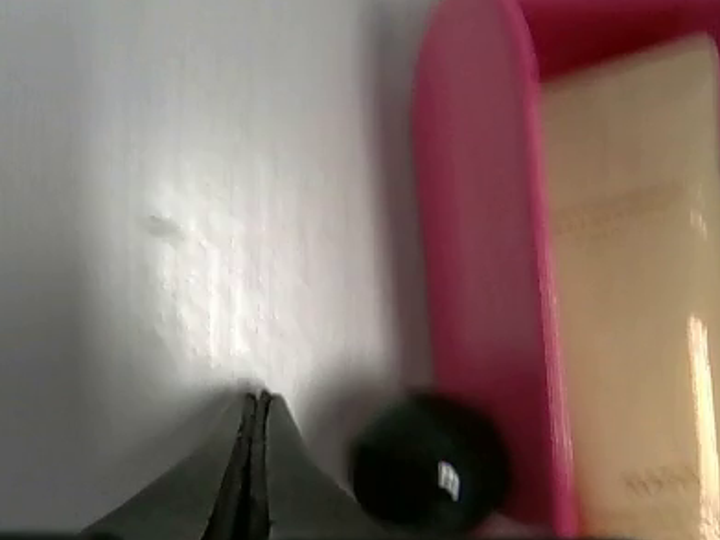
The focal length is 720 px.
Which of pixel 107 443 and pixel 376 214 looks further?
pixel 376 214

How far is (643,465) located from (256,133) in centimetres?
9.9

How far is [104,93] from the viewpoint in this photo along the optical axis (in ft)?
0.455

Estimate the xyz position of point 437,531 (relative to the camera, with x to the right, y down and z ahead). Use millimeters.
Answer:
(14, 47, 127)

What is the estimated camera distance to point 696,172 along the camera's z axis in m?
0.141

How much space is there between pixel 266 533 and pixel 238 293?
3.04 inches

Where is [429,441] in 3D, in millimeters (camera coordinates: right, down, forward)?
(12, 31, 130)

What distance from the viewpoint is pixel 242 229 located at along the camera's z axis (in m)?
0.148

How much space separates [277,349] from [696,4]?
0.103 meters

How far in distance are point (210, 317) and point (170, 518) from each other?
0.070 metres

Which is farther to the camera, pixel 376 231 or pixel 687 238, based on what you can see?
pixel 376 231

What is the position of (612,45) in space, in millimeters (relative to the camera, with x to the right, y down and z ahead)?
(50, -45, 154)

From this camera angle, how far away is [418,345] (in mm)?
163

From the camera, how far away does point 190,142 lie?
0.476ft

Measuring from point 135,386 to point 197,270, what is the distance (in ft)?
0.087

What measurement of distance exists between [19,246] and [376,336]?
2.99 inches

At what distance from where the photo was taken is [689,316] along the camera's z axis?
5.45 inches

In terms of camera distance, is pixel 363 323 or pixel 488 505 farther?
pixel 363 323

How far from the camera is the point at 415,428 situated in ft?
0.432

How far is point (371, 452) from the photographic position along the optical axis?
0.134m

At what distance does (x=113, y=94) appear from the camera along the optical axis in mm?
139
